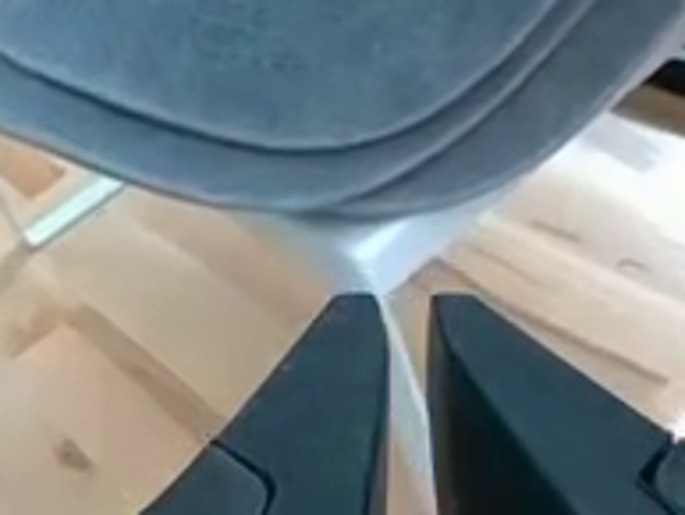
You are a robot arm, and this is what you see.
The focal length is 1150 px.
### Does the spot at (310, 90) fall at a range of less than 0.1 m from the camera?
Nope.

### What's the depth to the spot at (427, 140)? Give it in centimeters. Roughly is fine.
Depth: 23 cm.

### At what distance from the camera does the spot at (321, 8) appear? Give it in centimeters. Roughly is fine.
Looks like 22 cm.

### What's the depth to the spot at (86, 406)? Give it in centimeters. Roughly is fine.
That's 46 cm.

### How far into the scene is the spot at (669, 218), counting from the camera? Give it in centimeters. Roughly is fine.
I'd estimate 45 cm.

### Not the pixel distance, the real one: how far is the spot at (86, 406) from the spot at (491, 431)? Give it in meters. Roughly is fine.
I'd say 0.40 m.

